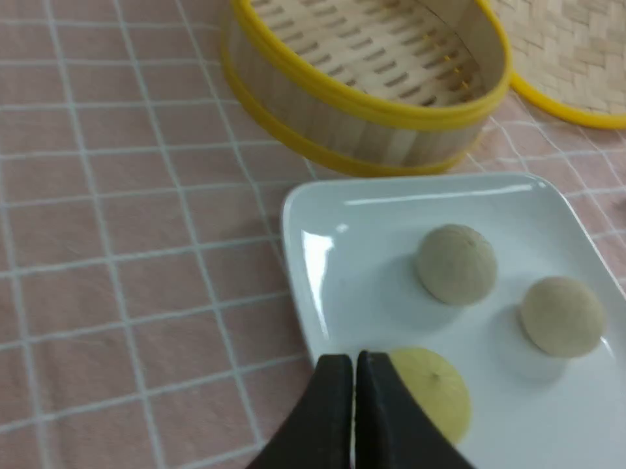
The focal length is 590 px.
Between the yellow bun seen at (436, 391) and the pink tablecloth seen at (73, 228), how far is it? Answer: That's roughly 22.2cm.
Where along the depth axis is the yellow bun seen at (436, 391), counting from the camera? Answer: About 29.1cm.
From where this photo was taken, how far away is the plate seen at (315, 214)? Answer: Depth: 37.6cm.
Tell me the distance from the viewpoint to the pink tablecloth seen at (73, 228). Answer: Looks like 34.5cm.
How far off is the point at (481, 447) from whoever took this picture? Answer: About 32.5cm from the camera.
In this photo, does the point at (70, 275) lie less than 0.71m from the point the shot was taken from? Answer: yes
